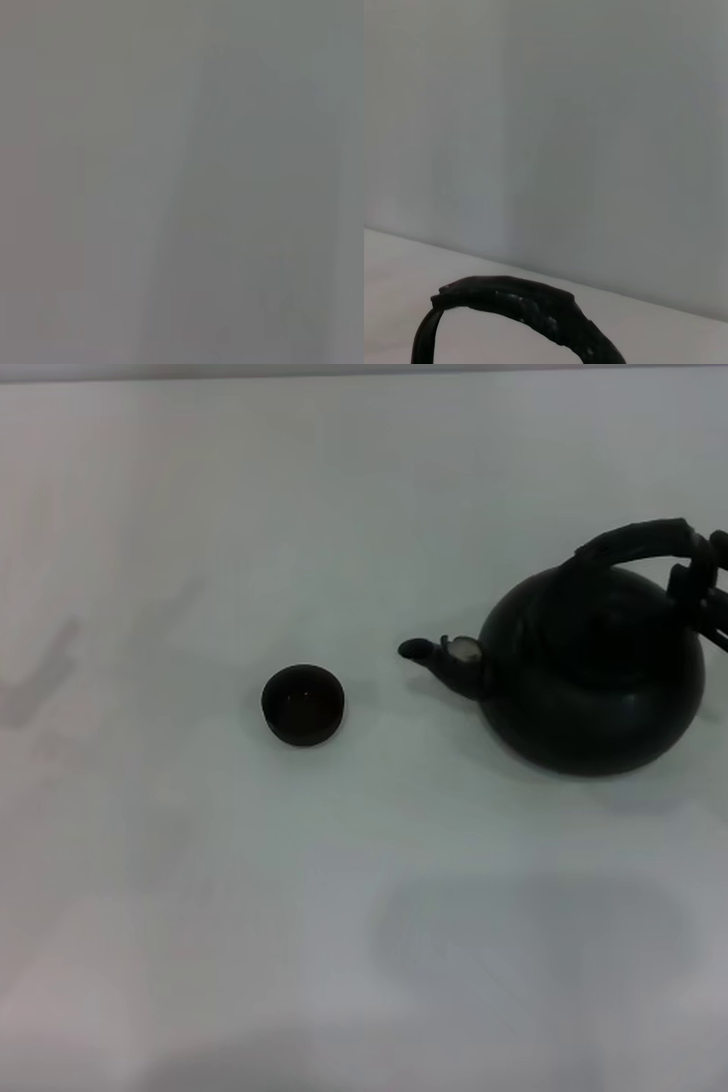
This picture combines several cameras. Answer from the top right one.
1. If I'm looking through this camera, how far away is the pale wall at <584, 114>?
52.6 cm
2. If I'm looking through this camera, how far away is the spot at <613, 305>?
50.7 cm
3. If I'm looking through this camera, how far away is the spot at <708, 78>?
43.3 cm
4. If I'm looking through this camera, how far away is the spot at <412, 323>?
49.5 cm
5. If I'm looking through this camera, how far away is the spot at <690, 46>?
43.6 cm
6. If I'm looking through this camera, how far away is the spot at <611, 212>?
53.2 cm
